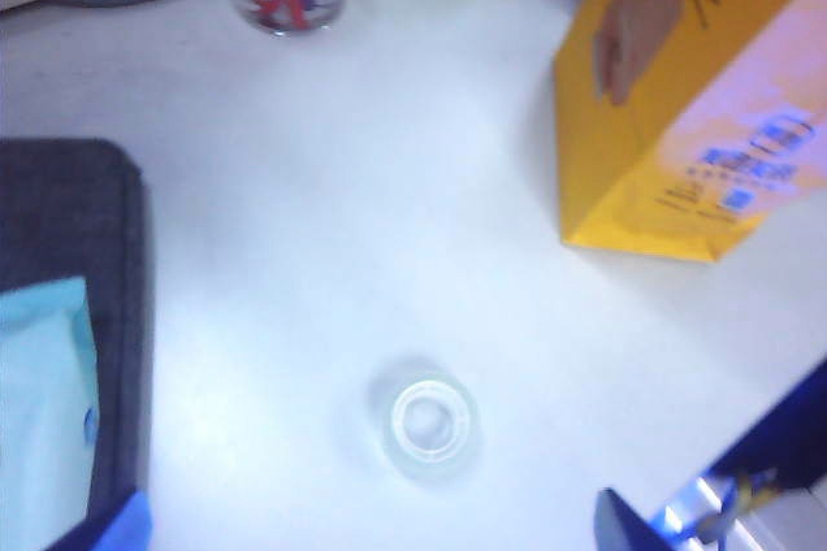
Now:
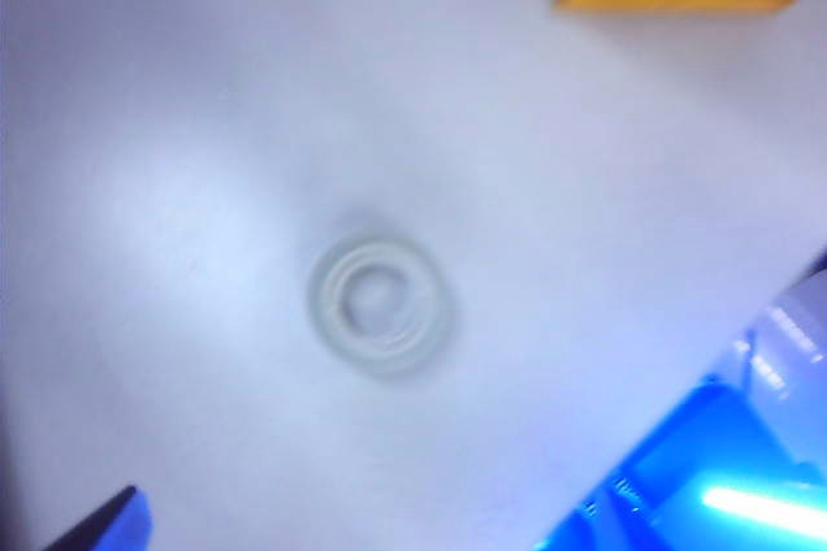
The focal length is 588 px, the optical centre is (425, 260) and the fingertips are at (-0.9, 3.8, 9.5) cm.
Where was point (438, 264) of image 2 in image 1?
[474, 400]
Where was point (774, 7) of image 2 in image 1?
[710, 261]
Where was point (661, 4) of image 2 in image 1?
[633, 248]
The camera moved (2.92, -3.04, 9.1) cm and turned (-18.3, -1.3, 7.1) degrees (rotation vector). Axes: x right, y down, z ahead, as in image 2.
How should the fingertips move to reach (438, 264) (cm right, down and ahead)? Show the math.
Match in image 1: (474, 400)
Lens distortion: small
Corrected for the turn = (474, 400) rotated by (18.3, 1.3, -7.1) degrees = (491, 202)
Shift in y = 202 - 264 = -62 px
Pixels from centre = 202 - 260 = -58 px
Depth = (focal length * move down - pixels from centre * move ahead) / shift = (588 * (-3.04) - (-58) * 9.1) / (-62) = (-1787.52 - (-527.8)) / (-62) = -1259.72 / (-62) = 20.3 cm
Right of the camera = (x - centre x) * depth / focal length = (438 - 425) * 20.3 / 588 = 0.4 cm
Down from the camera = (y - centre y) * depth / focal length = (264 - 260) * 20.3 / 588 = 0.1 cm
From the fingertips = (right, down, depth) - fingertips = (0.4, 0.1, 20.3) - (-0.9, 3.8, 9.5) = (1.3, -3.7, 10.8) cm
Would closing now pinch that exact spot? no
